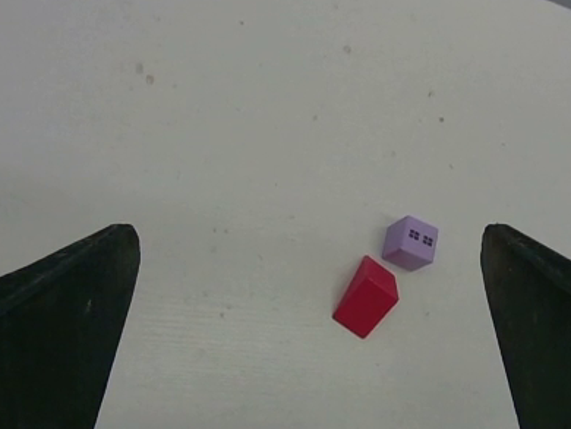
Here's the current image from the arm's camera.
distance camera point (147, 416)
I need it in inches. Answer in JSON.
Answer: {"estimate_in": 14.0}
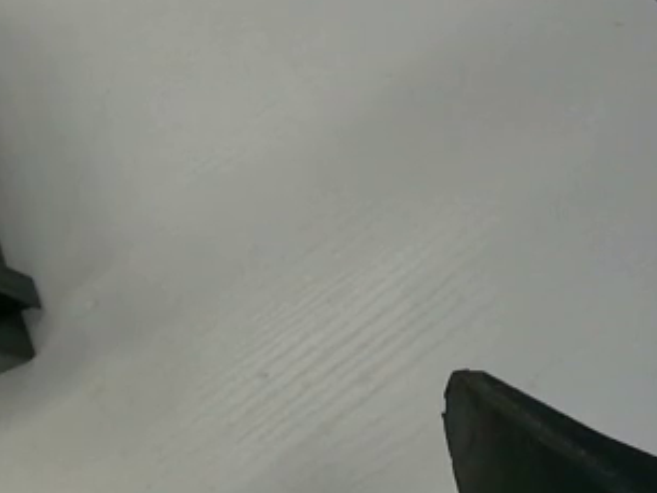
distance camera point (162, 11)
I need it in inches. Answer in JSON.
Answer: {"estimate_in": 14.1}
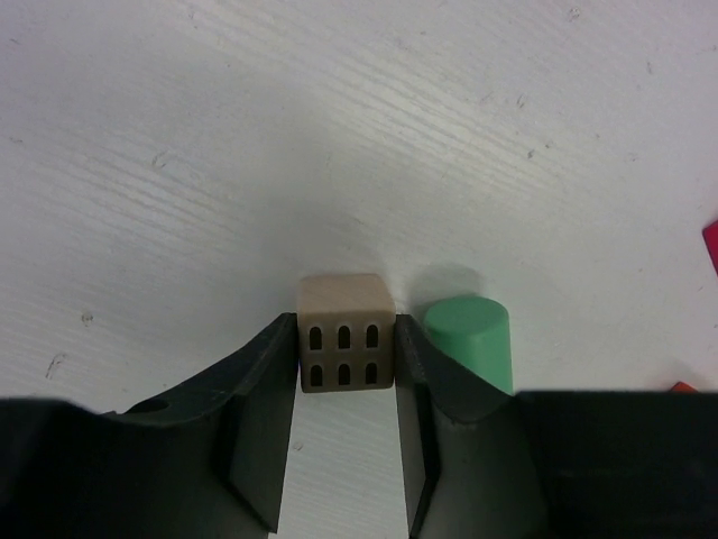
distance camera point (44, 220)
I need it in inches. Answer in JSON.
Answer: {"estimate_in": 5.3}
